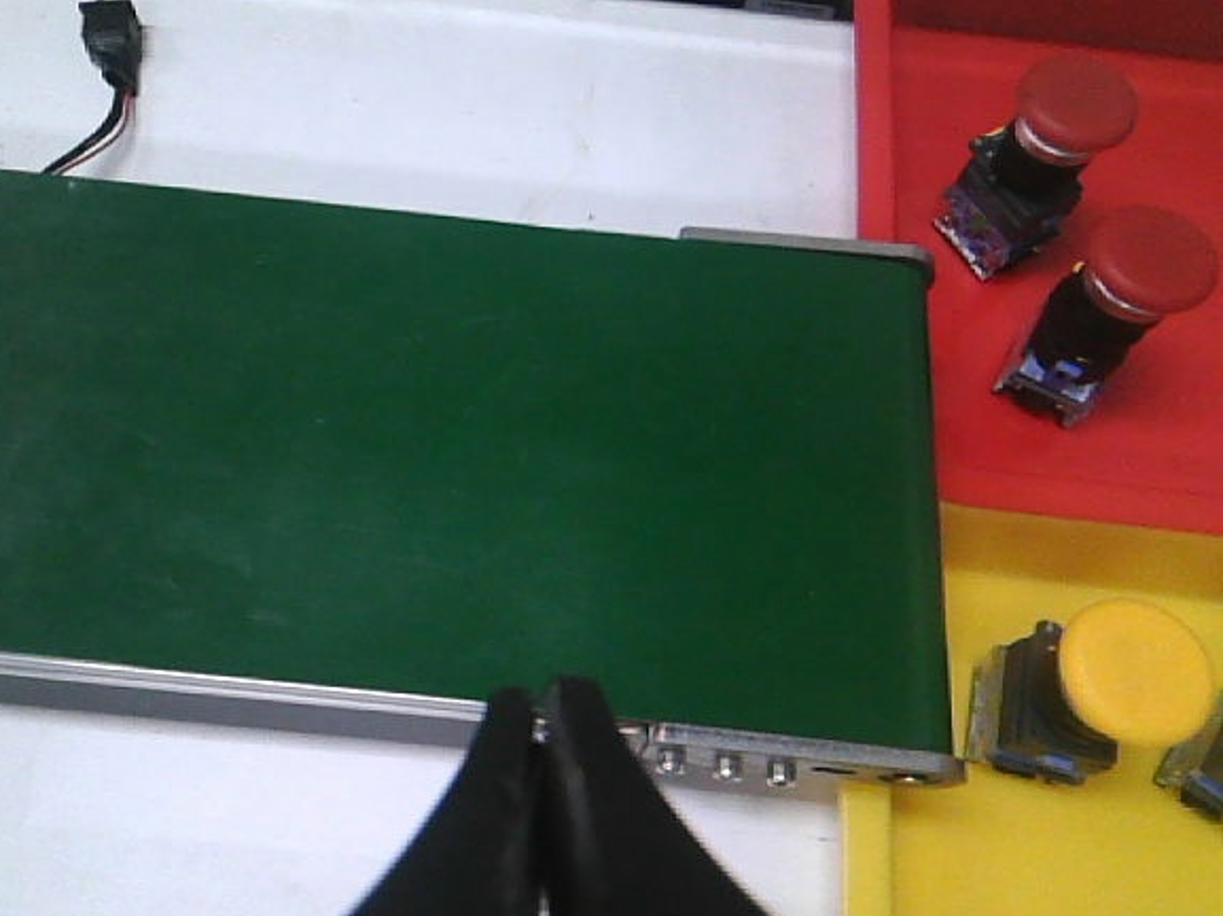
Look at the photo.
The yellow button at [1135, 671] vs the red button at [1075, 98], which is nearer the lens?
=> The yellow button.
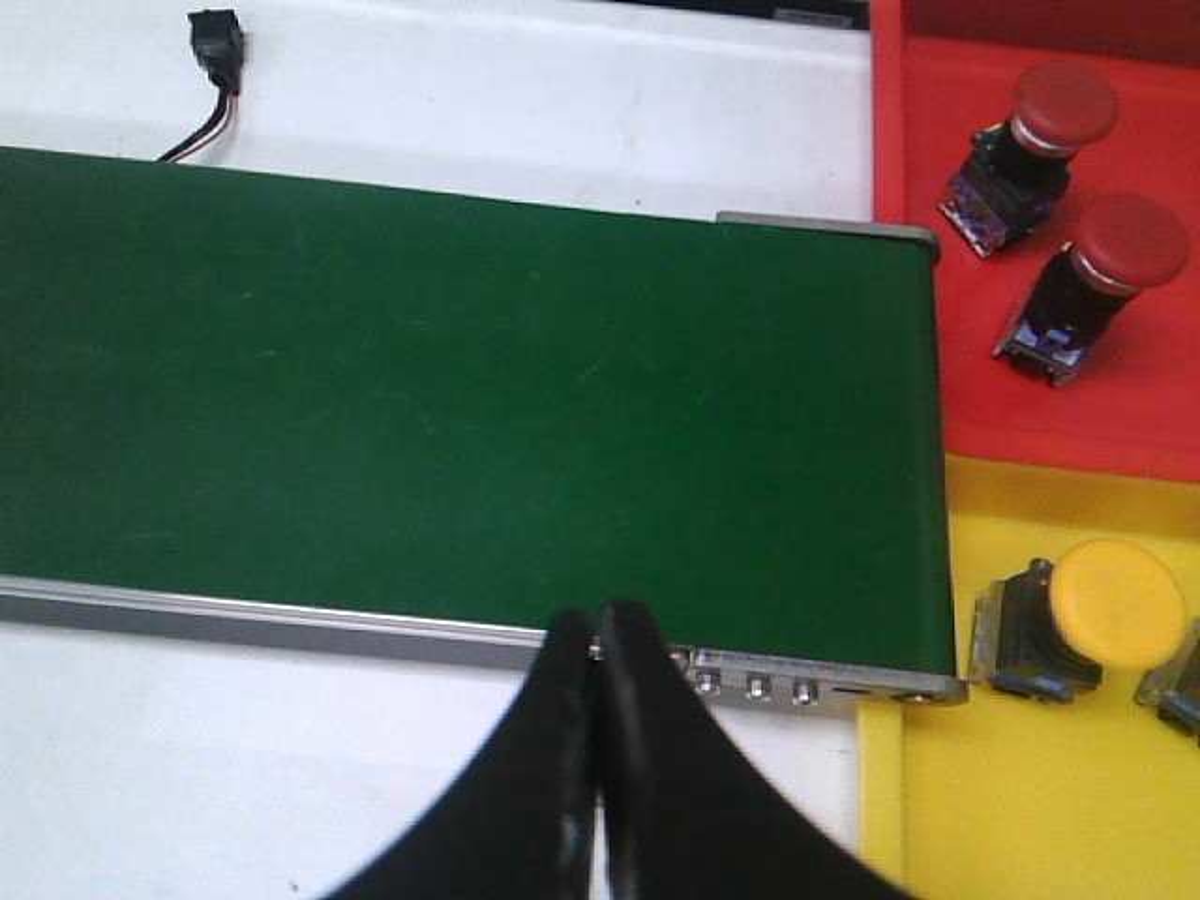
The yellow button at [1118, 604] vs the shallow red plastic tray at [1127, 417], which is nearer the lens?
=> The yellow button.
